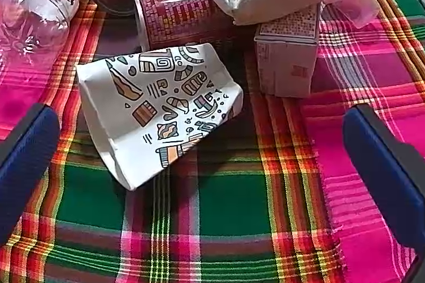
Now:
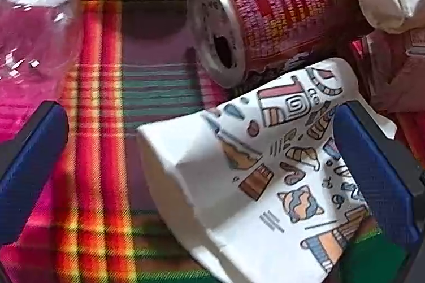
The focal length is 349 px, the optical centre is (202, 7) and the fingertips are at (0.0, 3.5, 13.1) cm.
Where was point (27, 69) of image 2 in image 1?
[36, 52]
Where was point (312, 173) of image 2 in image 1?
[181, 114]
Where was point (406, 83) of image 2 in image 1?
[269, 67]
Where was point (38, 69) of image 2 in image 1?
[42, 52]
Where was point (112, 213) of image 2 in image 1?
[64, 130]
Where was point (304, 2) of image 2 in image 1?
[190, 9]
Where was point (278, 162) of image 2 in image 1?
[161, 105]
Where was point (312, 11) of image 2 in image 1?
[196, 15]
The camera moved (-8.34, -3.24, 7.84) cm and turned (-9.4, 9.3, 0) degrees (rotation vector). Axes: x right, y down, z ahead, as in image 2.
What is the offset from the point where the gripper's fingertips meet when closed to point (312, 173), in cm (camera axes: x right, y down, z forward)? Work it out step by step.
In image 1: (181, 114)
Lens distortion: too large to triangulate
Depth ≈ 11.4 cm
Right of the camera ≈ 4.1 cm
Down from the camera ≈ 6.1 cm
Offset = (right, down, depth) − fingertips = (4.1, 6.1, 11.4) − (0.0, 3.5, 13.1) = (4.1, 2.6, -1.7) cm
Between the fingers? no
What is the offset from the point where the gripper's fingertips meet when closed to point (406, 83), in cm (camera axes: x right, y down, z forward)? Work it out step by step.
In image 1: (269, 67)
Lens distortion: too large to triangulate
Depth ≈ 13.3 cm
Right of the camera ≈ 9.1 cm
Down from the camera ≈ 3.4 cm
Offset = (right, down, depth) − fingertips = (9.1, 3.4, 13.3) − (0.0, 3.5, 13.1) = (9.1, -0.1, 0.2) cm
Between the fingers? no
